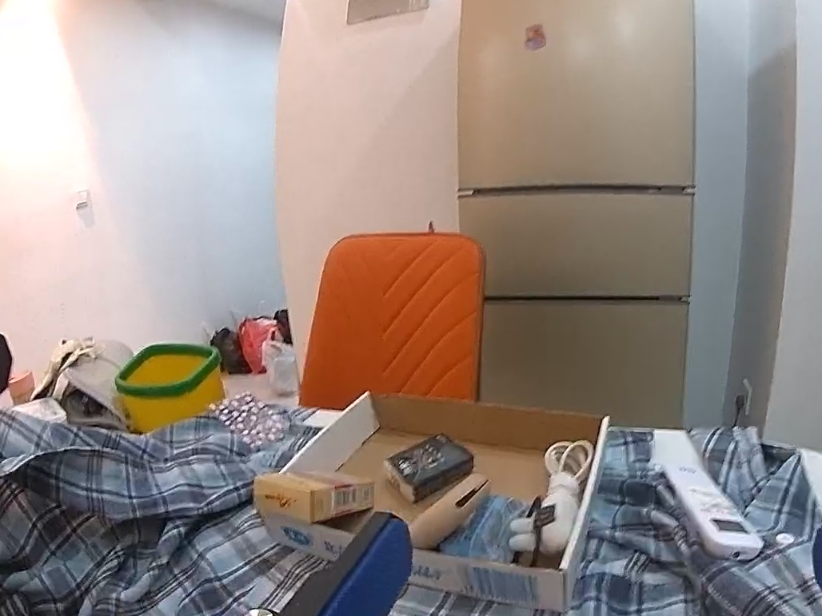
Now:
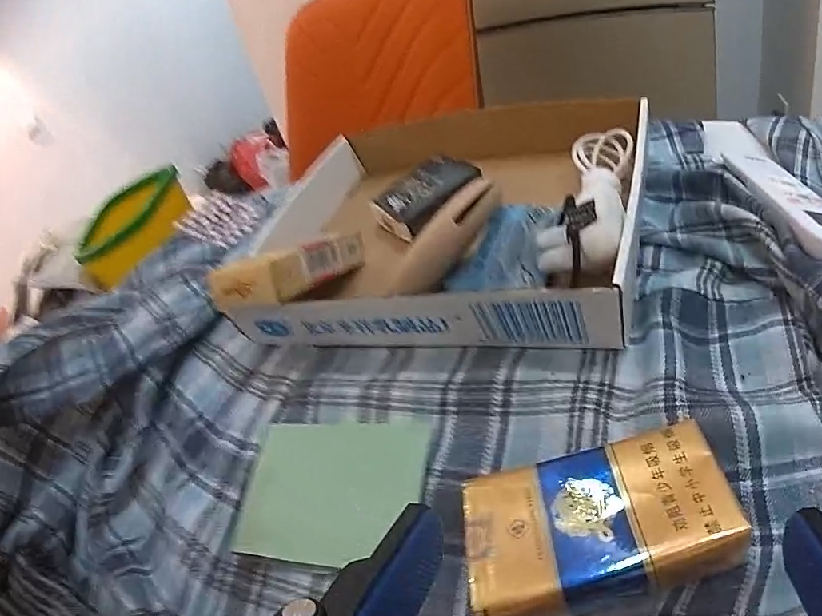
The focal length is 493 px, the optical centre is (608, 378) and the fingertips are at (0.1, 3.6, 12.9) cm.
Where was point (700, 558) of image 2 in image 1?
out of view
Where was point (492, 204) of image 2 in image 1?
[483, 496]
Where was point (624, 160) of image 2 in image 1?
[584, 467]
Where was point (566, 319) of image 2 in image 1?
[525, 587]
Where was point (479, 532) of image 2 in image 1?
out of view
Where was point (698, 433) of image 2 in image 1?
out of view
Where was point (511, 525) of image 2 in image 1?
out of view
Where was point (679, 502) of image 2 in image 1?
out of view
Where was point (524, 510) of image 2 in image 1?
out of view
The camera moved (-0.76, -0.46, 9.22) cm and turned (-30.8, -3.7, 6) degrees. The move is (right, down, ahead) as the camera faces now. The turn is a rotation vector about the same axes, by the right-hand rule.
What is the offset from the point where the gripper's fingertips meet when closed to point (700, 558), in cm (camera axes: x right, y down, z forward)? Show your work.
In image 1: out of view, so can't triangulate
Estimated depth ≈ 13.7 cm
Right of the camera ≈ 2.7 cm
Down from the camera ≈ 5.3 cm
Offset = (right, down, depth) − fingertips = (2.7, 5.3, 13.7) − (0.1, 3.6, 12.9) = (2.6, 1.7, 0.8) cm
Is that point where the fingertips would close? maybe
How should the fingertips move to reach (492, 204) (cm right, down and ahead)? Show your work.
In image 1: (483, 496)
Lens distortion: too large to triangulate
Estimated depth ≈ 21.1 cm
Right of the camera ≈ -5.3 cm
Down from the camera ≈ -8.0 cm
Offset = (right, down, depth) − fingertips = (-5.3, -8.0, 21.1) − (0.1, 3.6, 12.9) = (-5.4, -11.6, 8.2) cm
Is that point where the fingertips would close? no
